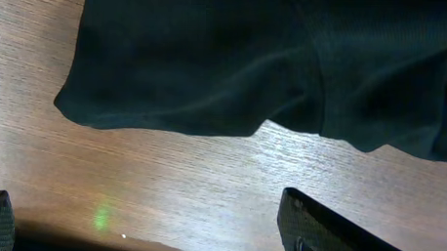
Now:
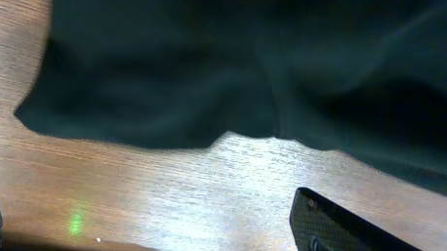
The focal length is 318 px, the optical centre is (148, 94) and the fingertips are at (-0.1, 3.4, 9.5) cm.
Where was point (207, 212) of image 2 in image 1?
[235, 215]
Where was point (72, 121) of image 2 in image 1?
[108, 108]
